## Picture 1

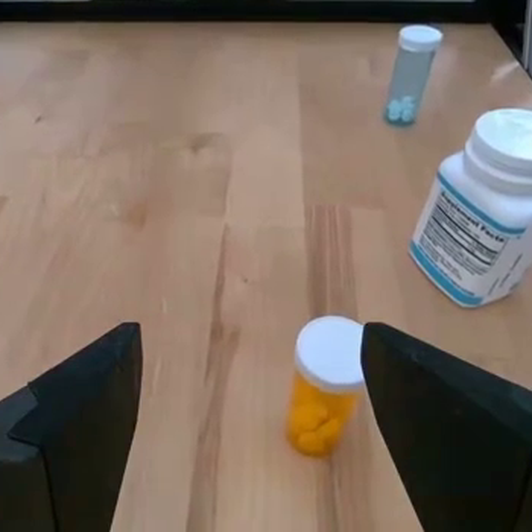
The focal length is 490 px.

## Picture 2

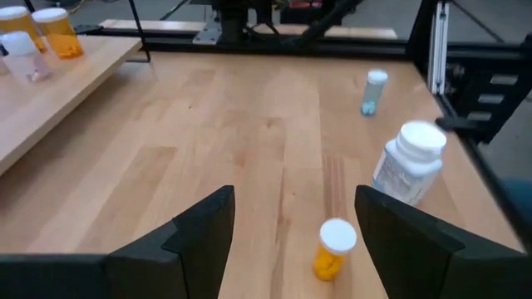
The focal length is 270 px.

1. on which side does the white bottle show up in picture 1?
right
